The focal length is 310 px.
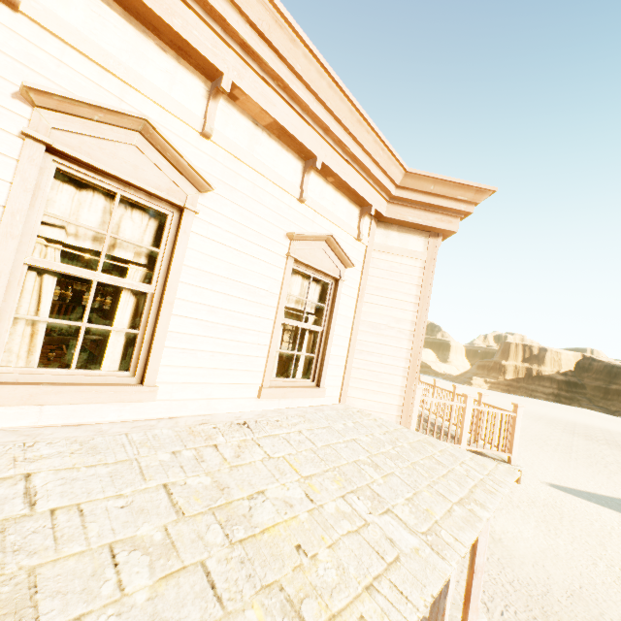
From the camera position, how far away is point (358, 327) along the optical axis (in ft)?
17.4

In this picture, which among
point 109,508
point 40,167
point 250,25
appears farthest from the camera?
point 250,25

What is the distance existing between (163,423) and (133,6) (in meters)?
3.46

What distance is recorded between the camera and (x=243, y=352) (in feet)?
11.8

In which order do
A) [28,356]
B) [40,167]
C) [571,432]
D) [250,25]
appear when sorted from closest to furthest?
[40,167]
[28,356]
[250,25]
[571,432]

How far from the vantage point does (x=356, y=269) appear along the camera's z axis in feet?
17.0

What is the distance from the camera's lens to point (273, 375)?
14.0 ft

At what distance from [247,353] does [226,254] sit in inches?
45.7

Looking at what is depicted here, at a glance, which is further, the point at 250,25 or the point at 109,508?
the point at 250,25

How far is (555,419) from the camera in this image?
46344 millimetres

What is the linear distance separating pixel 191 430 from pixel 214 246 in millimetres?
1822

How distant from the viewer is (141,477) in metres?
2.20

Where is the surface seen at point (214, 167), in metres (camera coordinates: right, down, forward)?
(-0.97, -1.45, 3.15)

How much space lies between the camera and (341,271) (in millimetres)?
4816

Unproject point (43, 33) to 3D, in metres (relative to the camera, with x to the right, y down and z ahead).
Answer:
(-1.84, -1.90, 2.13)

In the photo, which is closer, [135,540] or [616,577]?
[135,540]

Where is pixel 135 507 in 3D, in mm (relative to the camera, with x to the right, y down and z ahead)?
(-1105, 1246, 1959)

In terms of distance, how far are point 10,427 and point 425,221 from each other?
567 centimetres

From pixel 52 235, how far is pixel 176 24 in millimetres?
1993

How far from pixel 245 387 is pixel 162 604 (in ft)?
7.21

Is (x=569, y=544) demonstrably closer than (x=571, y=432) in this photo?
Yes

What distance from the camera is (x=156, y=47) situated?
2668 millimetres

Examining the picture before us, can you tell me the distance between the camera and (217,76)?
2.96 m
